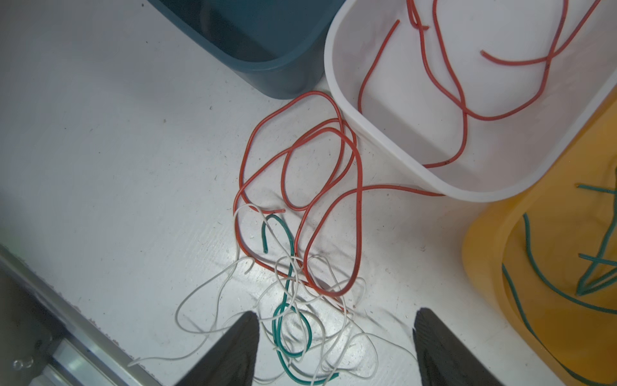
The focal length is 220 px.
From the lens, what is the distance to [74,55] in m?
0.25

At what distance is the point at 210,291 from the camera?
0.21 meters

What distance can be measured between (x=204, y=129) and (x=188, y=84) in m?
0.05

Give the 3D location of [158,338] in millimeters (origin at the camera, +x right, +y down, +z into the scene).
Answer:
(-164, 126, 208)

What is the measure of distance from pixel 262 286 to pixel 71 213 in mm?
223

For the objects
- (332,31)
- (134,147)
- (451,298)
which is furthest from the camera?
(134,147)

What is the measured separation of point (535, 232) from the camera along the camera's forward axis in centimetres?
18.6

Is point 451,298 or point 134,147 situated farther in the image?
point 134,147

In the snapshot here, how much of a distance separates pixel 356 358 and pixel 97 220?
0.29 m

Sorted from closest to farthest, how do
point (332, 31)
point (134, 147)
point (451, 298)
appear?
1. point (332, 31)
2. point (451, 298)
3. point (134, 147)

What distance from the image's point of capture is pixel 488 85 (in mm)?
207

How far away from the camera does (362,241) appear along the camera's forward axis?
0.20 meters

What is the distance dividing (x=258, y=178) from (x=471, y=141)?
206 mm

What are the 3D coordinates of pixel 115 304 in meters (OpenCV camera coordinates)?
(-0.212, 0.098, 0.216)

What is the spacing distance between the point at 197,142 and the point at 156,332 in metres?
0.18

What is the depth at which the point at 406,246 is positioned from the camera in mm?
196

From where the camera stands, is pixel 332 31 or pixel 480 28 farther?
pixel 480 28

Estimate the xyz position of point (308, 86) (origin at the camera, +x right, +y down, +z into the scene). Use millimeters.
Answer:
(-17, -99, 200)

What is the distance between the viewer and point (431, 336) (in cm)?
7.7

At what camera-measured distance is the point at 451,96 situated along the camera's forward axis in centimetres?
20.4

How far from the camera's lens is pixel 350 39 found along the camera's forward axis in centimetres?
17.1

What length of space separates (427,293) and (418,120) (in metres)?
0.15

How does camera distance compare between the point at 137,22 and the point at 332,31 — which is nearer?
the point at 332,31
